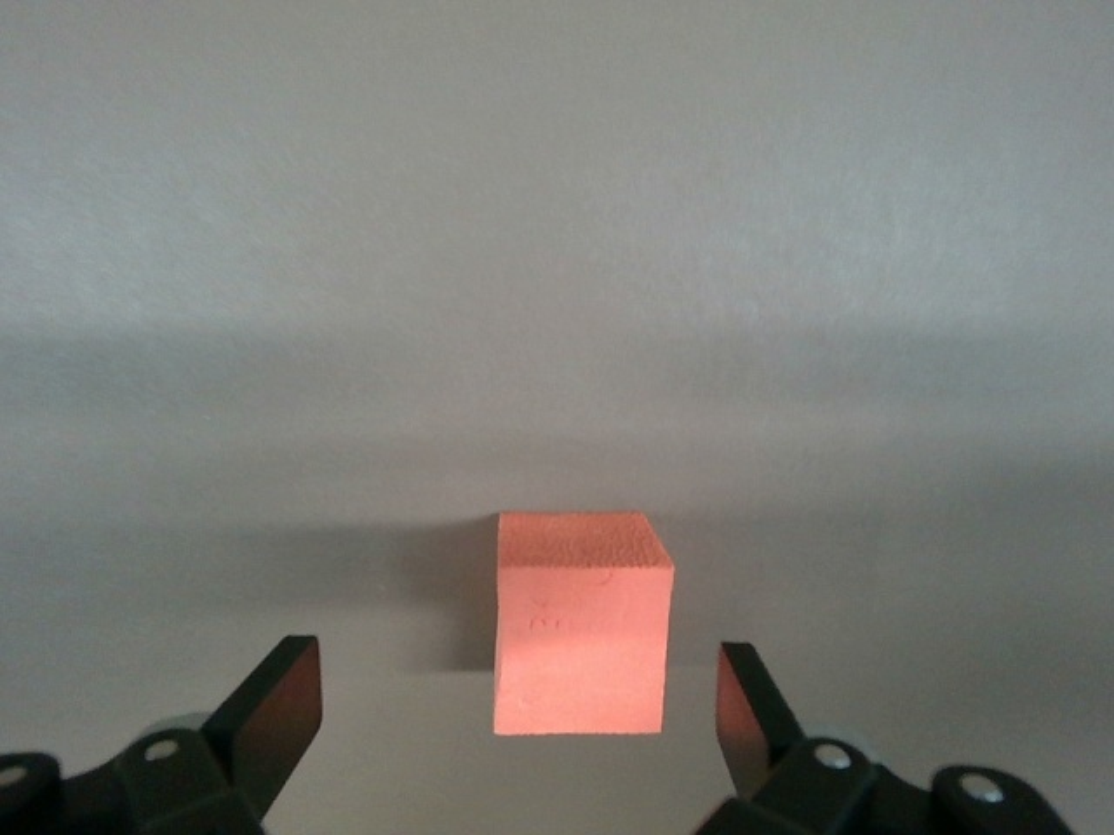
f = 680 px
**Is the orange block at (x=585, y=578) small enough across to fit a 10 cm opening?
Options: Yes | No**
Yes

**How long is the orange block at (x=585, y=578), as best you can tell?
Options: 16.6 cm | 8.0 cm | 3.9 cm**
8.0 cm

